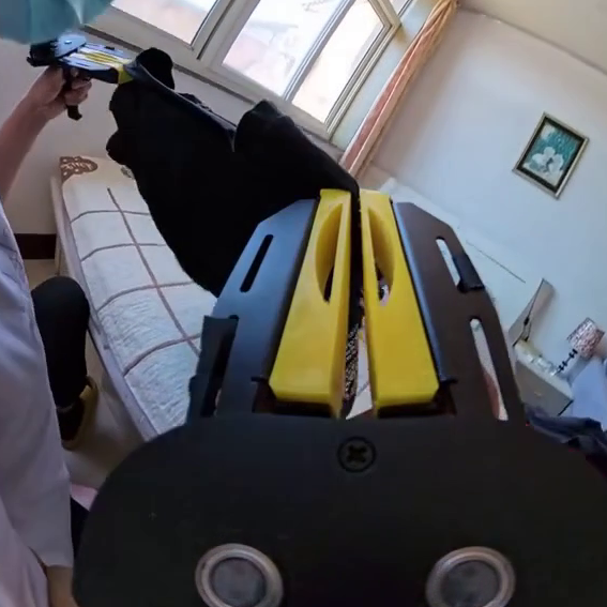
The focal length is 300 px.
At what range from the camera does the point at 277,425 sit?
0.189 ft

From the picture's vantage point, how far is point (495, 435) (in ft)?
0.16

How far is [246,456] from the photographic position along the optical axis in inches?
2.15

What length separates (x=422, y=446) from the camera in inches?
1.98

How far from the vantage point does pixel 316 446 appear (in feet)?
0.18

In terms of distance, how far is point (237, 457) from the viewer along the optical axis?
0.180 ft

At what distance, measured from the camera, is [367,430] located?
0.05 m

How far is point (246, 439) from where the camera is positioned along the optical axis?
57 millimetres
